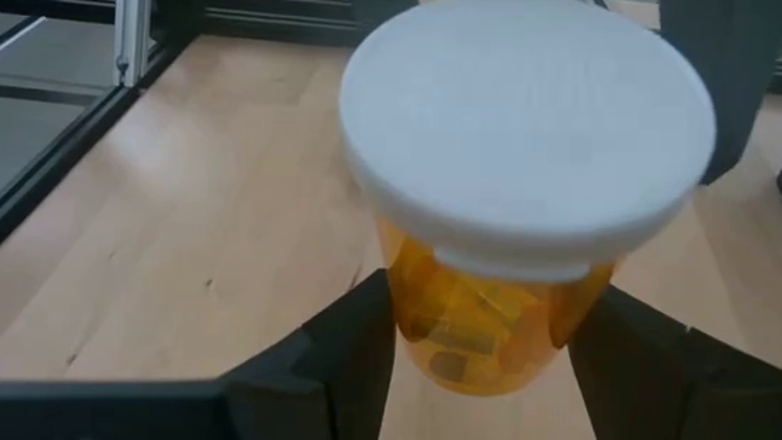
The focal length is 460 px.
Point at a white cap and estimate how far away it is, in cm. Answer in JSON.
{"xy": [529, 118], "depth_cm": 5.4}
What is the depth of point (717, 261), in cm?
31.2
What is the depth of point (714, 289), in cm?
29.6
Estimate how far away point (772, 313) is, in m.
0.286
